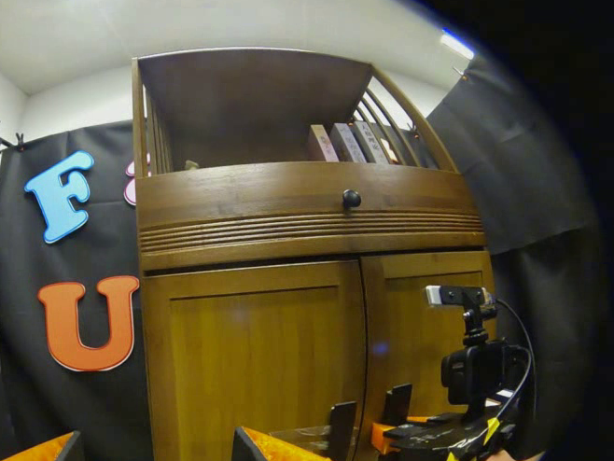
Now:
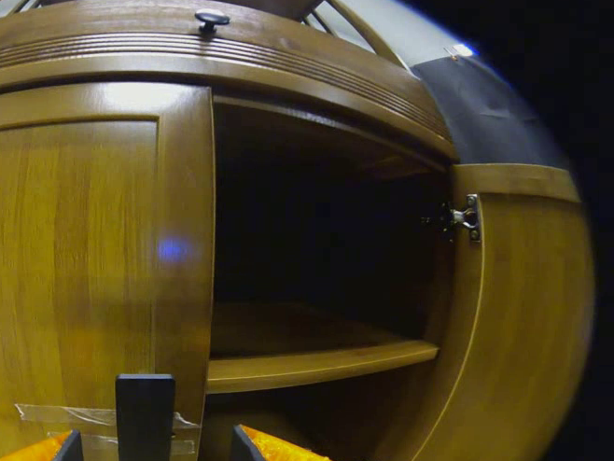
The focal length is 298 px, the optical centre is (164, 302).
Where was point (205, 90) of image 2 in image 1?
[359, 261]
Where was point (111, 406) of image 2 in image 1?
[327, 424]
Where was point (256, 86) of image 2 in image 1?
[382, 246]
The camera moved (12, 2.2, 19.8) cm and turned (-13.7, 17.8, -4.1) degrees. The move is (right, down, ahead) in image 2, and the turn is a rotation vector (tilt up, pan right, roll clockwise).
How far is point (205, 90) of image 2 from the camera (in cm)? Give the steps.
Same point in image 1: (359, 261)
Lens distortion: too large to triangulate
Depth ≈ 13.2 cm
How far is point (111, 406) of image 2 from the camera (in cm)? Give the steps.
Same point in image 1: (327, 424)
Lens distortion: too large to triangulate
Depth ≈ 18.2 cm
